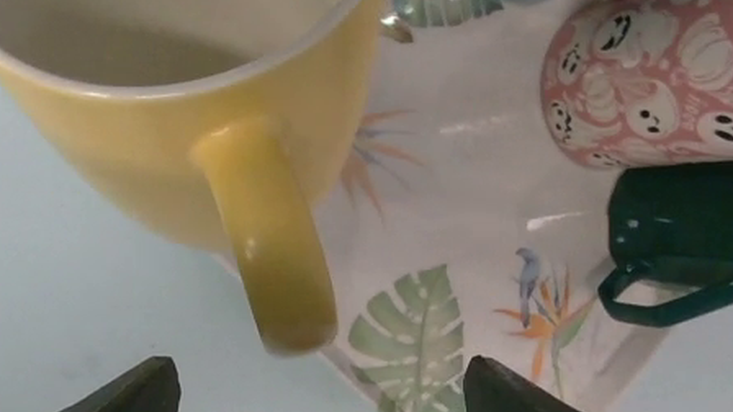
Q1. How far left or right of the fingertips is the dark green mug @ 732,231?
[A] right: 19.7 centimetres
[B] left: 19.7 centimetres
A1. A

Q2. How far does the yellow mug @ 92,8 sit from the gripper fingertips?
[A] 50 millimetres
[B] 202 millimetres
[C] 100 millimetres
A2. C

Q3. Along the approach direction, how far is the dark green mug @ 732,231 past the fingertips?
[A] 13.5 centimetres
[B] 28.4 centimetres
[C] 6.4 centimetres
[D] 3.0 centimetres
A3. A

